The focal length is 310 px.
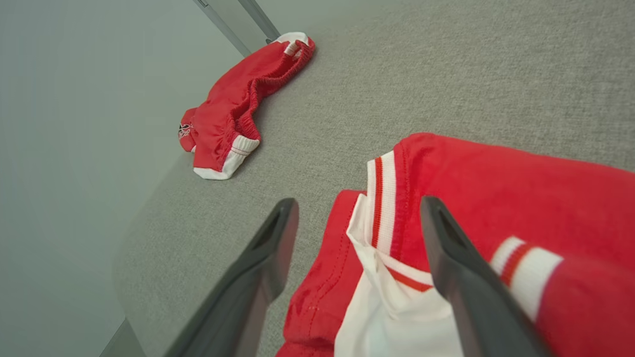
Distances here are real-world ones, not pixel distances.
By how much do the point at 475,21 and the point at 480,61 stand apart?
0.175 ft

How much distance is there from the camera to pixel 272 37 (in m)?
0.902

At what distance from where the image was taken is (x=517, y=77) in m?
0.166

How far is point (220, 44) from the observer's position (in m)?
0.820

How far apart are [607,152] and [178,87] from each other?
811 mm

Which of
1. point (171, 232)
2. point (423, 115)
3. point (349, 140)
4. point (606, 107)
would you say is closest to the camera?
point (606, 107)

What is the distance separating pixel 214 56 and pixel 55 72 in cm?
32.3

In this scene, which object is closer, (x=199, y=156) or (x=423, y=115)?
(x=423, y=115)

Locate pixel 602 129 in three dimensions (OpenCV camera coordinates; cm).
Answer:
(12.5, -2.2, 12.3)

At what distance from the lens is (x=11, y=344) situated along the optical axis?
0.623m

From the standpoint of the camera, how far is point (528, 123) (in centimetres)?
14.6

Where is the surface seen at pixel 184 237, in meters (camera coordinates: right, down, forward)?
(-0.126, 0.056, 0.309)

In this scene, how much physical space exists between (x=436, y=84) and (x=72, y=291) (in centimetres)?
81.5

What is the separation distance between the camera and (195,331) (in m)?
0.065

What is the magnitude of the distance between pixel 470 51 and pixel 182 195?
0.317 meters

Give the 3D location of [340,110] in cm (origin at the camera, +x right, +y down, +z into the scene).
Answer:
(1.9, -5.6, 25.7)

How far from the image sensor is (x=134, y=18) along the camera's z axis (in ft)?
2.287

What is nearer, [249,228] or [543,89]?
[543,89]

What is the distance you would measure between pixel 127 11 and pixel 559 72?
2.654ft

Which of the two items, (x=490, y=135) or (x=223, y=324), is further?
(x=490, y=135)

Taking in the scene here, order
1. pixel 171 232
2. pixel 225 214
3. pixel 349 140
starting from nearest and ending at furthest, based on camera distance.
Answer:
pixel 349 140, pixel 225 214, pixel 171 232

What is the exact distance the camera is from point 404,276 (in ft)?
0.436

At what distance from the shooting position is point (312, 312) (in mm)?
148
